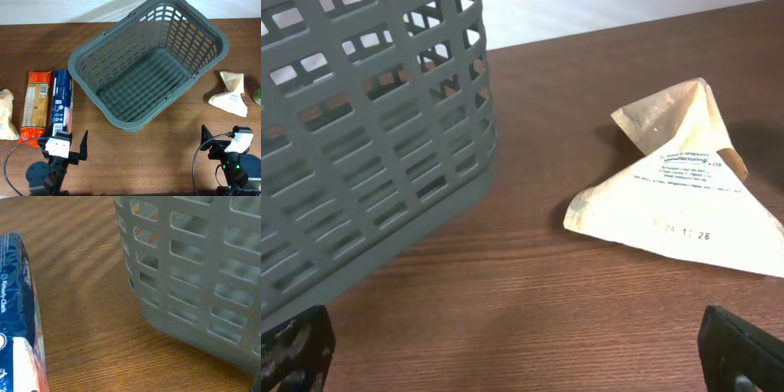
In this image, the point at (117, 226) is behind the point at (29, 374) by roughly 259 mm.
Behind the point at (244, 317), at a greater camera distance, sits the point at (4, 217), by 282 mm.
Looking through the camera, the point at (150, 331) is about 311 mm away.
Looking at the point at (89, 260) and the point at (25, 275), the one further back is the point at (89, 260).
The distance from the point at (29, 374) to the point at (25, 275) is 113 mm.
